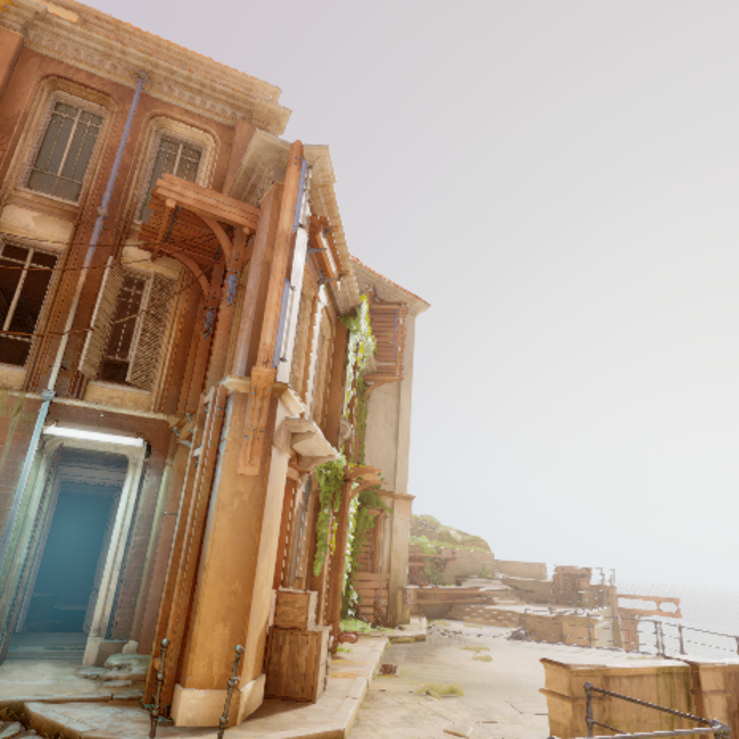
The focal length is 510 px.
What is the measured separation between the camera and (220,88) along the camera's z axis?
12.8 metres

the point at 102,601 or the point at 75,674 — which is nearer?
the point at 75,674

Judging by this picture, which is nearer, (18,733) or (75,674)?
(18,733)

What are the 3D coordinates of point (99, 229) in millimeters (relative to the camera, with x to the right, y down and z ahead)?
(-5648, -2911, 10816)

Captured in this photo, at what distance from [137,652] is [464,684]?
20.7ft

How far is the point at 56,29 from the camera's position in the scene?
11682mm

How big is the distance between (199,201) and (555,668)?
9.24 m

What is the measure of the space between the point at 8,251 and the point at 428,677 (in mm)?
13630

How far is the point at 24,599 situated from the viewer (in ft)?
34.6

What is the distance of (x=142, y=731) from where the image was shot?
5.94m

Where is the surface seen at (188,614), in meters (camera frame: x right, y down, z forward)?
(-2.45, 3.32, 6.85)

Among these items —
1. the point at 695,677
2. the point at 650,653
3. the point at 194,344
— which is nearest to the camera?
the point at 695,677

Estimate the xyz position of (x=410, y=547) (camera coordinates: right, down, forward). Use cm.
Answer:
(214, 924, 2606)

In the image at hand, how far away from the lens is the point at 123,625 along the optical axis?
900cm

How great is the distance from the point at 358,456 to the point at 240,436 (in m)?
11.1

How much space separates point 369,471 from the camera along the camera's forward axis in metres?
13.6

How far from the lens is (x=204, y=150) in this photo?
13.0 m

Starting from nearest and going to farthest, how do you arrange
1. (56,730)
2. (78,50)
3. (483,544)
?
(56,730) → (78,50) → (483,544)

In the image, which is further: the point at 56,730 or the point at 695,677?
the point at 695,677

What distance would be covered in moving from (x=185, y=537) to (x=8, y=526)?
12.6ft

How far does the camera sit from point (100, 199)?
11237 millimetres

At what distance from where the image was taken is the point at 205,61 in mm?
16544

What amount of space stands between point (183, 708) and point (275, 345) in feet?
15.8
